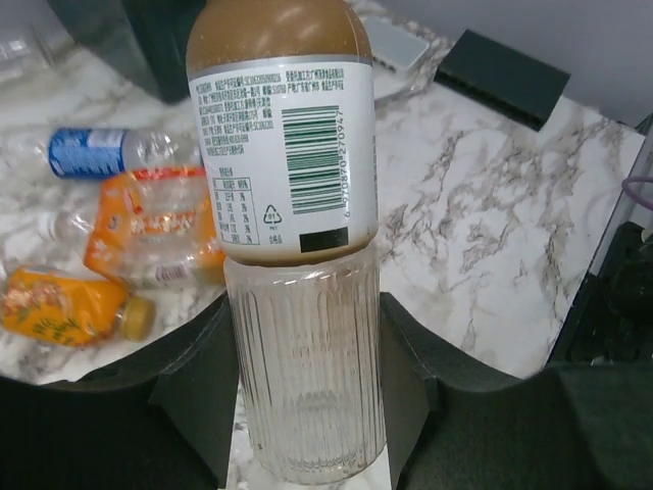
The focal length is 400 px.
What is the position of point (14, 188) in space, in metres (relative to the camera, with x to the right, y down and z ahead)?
(-0.352, -0.069, 0.442)

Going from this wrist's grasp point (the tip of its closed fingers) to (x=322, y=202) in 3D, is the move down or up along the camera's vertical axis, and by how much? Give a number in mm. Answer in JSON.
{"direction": "up", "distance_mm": 31}

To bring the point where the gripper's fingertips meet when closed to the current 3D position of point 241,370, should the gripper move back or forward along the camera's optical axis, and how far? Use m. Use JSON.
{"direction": "back", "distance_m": 0.022}

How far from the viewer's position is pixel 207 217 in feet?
1.20

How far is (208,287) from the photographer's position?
406 millimetres

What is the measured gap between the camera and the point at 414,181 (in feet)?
1.57

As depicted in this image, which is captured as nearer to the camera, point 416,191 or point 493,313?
point 493,313

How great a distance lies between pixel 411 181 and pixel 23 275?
1.307 feet

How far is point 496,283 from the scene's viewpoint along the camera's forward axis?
429mm

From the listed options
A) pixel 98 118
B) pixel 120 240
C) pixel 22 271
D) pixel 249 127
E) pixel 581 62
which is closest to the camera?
pixel 249 127

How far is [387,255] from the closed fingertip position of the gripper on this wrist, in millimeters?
294

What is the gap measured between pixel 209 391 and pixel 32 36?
22.36 inches

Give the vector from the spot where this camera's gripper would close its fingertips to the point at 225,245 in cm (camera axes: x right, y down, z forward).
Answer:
(-2.3, -2.0, -3.3)

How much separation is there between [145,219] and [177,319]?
0.333ft

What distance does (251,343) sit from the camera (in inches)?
4.71

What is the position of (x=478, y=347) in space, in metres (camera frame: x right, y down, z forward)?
(0.148, 0.097, 0.397)

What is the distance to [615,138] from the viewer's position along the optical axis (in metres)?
0.53

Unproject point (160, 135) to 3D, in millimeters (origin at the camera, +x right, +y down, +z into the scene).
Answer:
(-176, -119, 413)

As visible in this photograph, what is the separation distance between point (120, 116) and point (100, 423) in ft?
1.75

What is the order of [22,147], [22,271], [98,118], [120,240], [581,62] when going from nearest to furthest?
[22,271] → [120,240] → [22,147] → [98,118] → [581,62]

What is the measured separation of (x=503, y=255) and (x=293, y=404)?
38.5 cm

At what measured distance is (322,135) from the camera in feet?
0.33

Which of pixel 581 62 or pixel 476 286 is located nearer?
pixel 476 286

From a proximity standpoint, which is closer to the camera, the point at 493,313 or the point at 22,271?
the point at 22,271

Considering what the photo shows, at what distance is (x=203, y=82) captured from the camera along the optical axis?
0.10 meters

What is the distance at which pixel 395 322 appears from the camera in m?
0.11

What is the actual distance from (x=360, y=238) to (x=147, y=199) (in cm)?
34.1
